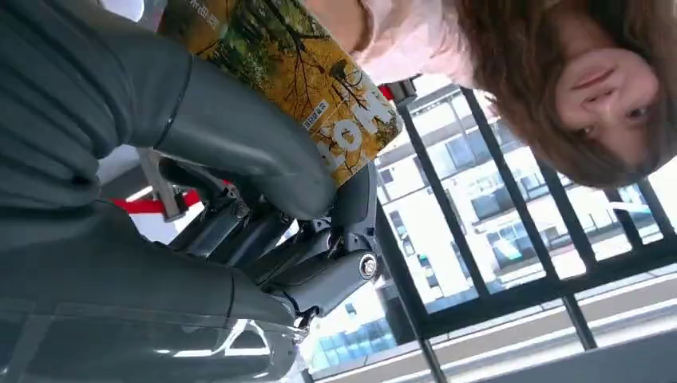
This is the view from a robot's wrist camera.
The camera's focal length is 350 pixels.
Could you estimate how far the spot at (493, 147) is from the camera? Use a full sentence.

The spot at (493, 147) is at a depth of 3219 millimeters.

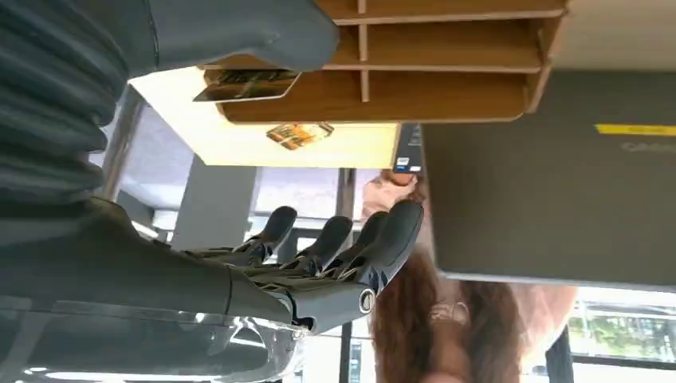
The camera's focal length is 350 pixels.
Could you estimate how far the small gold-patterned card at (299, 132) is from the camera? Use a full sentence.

The small gold-patterned card at (299, 132) is at a depth of 504 millimeters.

